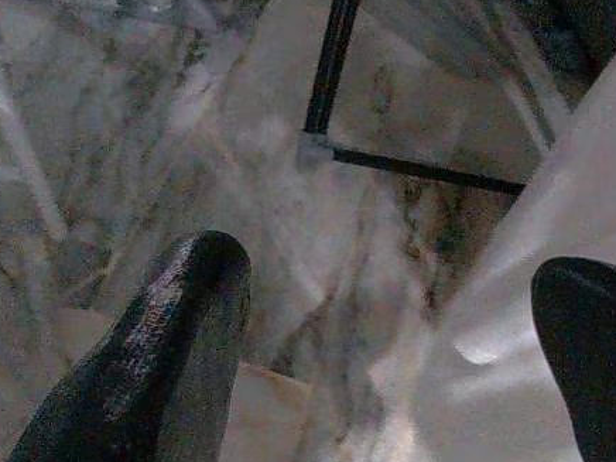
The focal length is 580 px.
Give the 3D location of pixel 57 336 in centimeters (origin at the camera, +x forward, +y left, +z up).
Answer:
(73.4, 30.9, -13.2)

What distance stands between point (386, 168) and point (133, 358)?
0.906 metres

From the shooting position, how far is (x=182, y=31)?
3.458 ft

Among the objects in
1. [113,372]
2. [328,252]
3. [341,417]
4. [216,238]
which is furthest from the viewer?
[328,252]

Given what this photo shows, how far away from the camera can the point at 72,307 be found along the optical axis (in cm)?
75.7

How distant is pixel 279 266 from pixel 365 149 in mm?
297

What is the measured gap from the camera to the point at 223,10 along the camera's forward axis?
1111mm

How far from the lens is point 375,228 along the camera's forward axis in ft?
3.028

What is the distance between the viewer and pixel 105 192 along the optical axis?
85.2cm

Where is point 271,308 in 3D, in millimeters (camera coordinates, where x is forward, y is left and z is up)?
(814, 49, -111)

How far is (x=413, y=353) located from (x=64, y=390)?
80.1 centimetres

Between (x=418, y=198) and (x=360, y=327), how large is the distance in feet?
0.887

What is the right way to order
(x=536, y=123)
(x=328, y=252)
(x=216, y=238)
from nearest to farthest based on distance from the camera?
(x=216, y=238) → (x=328, y=252) → (x=536, y=123)

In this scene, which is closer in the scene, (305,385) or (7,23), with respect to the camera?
(305,385)

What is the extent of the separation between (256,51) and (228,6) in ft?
0.413

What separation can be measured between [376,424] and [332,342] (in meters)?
0.126

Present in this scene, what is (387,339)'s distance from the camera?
828 millimetres

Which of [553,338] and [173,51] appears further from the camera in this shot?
[173,51]

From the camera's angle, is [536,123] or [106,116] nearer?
[106,116]

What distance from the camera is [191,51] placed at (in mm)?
1035

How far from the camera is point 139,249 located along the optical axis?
2.683ft

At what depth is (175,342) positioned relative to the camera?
6.7 centimetres

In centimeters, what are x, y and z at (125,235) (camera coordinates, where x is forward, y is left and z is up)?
(82.5, 25.4, -0.7)
